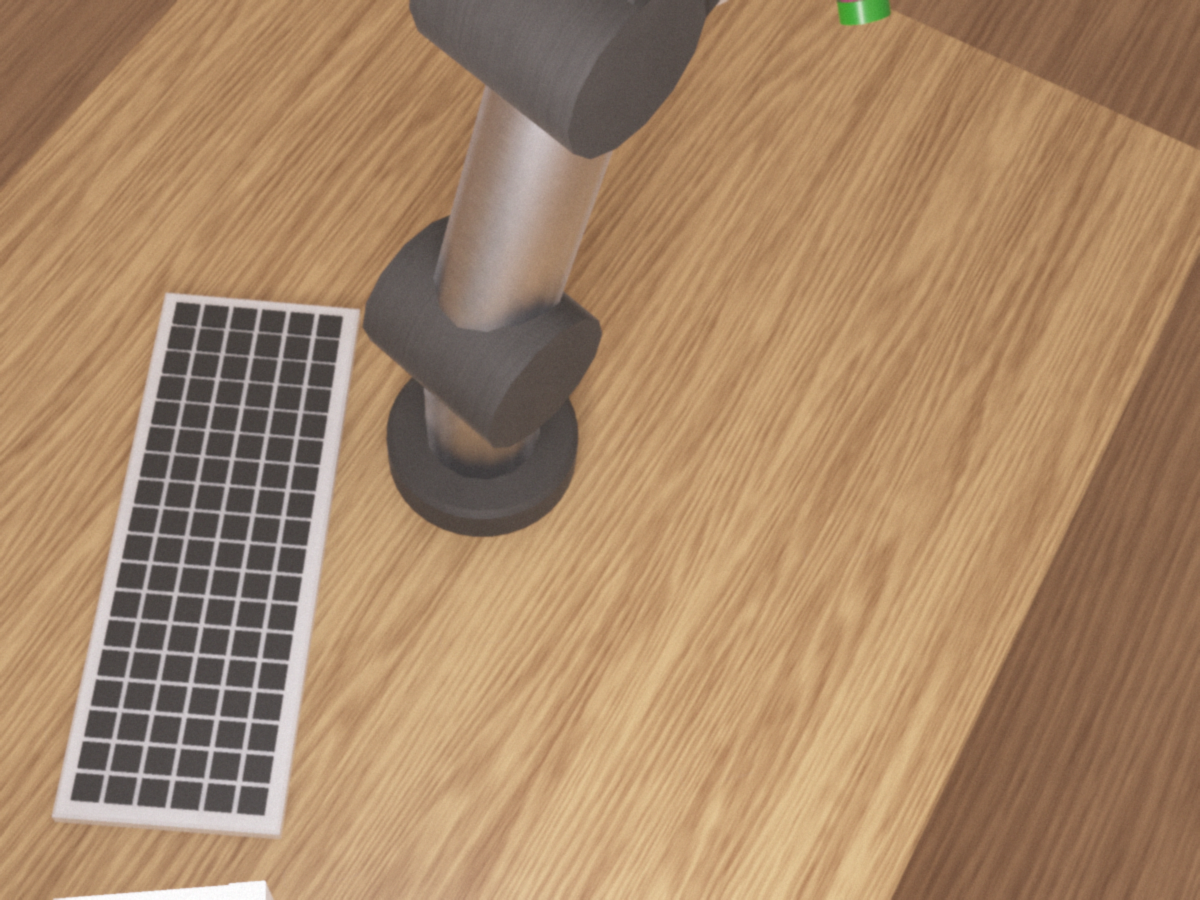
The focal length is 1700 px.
| the keyboard at [213, 572] z distance from camera (meters) | 1.04 |
| pixel [1186, 18] depth (from camera) (meters) | 2.32 |
